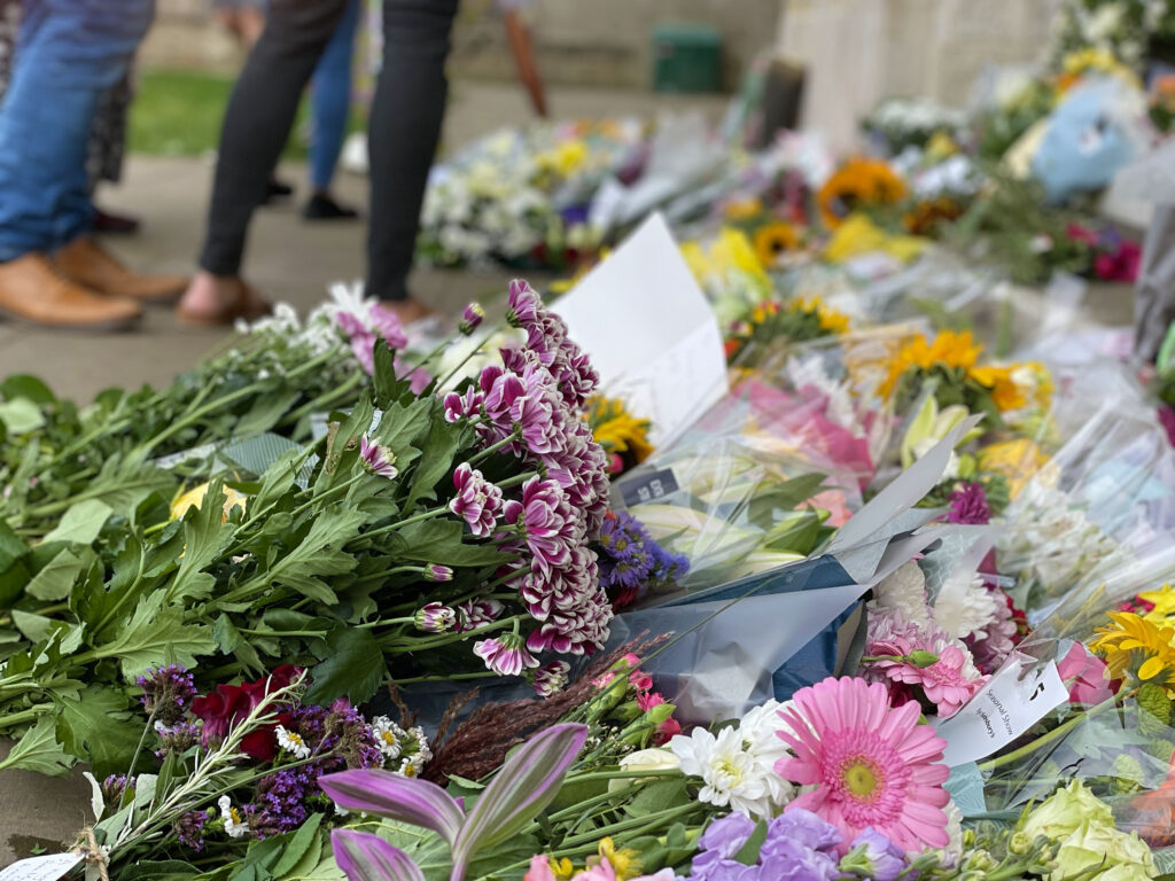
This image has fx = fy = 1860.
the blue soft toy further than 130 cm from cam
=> yes
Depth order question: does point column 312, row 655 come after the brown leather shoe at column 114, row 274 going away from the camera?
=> no
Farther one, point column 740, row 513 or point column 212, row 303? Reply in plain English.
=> Looks like point column 212, row 303.
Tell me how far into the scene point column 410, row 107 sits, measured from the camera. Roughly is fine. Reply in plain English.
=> 229 cm or so.
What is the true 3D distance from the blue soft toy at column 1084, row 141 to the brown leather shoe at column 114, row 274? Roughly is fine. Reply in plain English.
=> Roughly 159 cm.
